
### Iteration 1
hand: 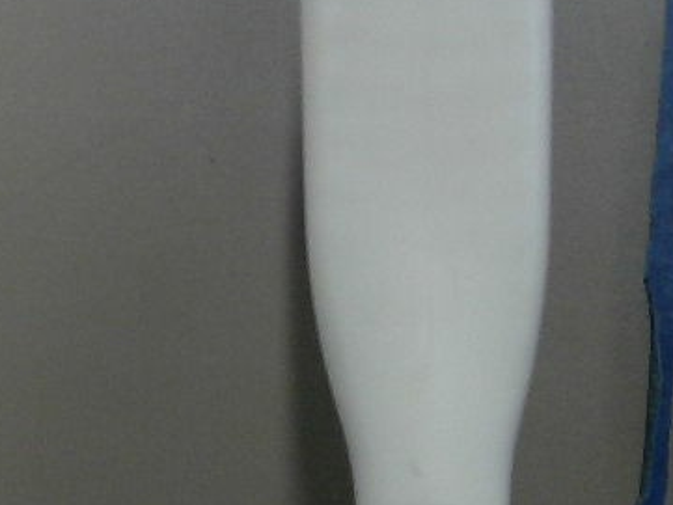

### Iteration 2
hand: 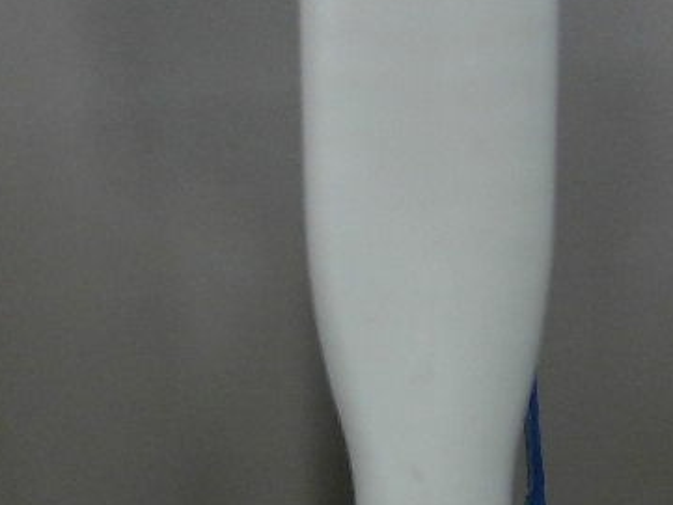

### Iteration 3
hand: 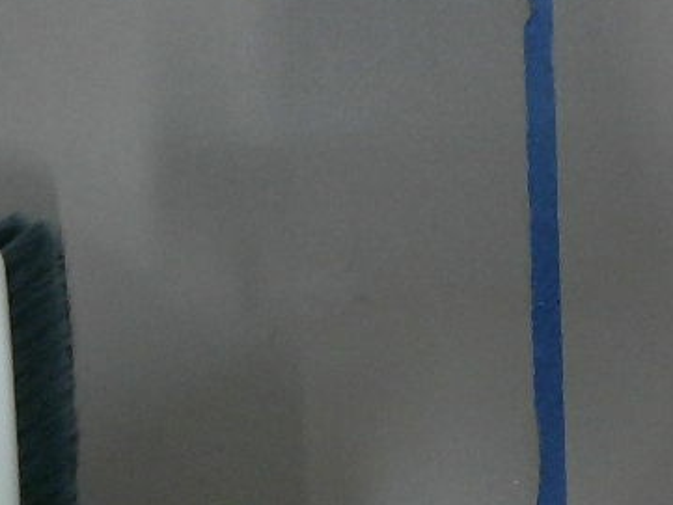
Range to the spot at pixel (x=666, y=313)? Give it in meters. 0.292
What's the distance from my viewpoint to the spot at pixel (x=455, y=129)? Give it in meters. 0.292
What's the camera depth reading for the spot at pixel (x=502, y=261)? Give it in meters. 0.294
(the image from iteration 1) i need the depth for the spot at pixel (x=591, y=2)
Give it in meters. 0.226
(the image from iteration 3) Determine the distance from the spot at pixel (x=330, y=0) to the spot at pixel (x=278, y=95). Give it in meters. 0.037
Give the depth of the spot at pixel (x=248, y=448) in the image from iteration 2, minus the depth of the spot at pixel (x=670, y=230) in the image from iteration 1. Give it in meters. 0.149
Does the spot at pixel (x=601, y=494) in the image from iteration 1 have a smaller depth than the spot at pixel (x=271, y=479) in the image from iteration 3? Yes
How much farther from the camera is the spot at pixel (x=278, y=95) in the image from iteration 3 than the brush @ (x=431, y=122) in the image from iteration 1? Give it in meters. 0.169
